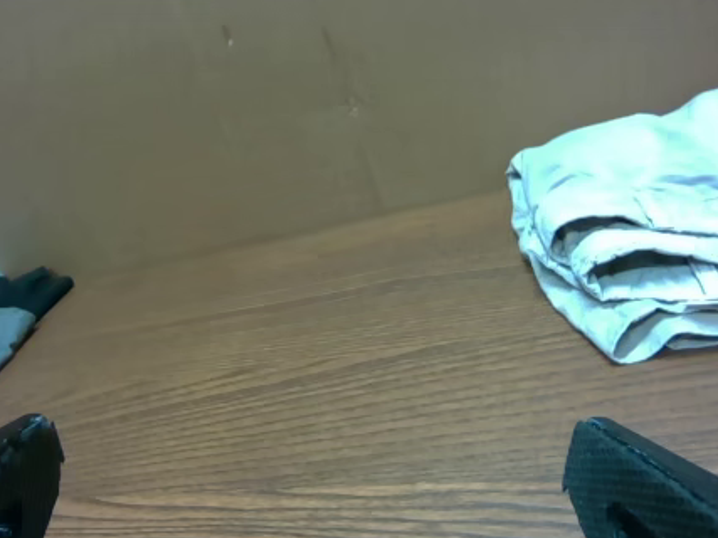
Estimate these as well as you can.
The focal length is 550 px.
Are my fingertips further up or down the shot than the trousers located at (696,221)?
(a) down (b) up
a
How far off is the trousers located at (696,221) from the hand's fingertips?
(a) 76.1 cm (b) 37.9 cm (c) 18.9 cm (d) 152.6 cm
b
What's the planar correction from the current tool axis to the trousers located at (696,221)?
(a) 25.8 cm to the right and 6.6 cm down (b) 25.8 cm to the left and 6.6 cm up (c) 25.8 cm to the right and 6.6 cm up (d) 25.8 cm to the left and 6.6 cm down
a
